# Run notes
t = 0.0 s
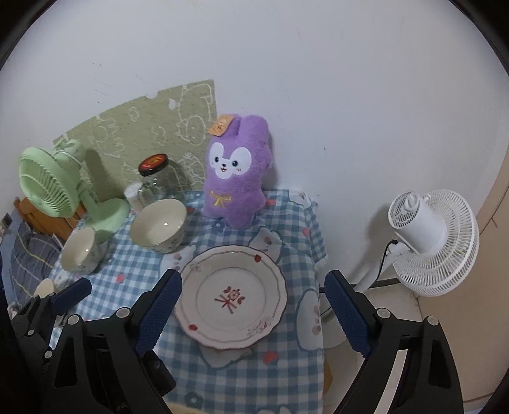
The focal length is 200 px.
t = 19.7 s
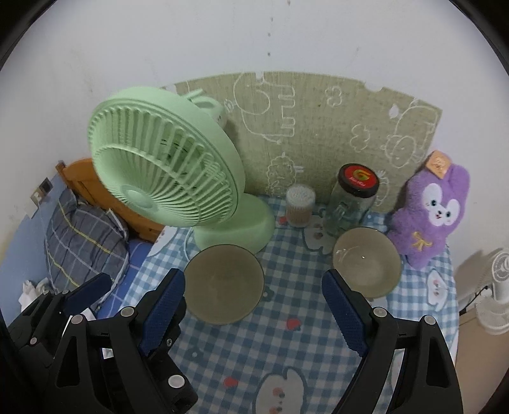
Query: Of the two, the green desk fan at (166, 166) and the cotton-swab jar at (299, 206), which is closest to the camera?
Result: the green desk fan
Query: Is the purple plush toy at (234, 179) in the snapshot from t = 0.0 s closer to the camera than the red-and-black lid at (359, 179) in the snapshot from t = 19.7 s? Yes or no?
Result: no
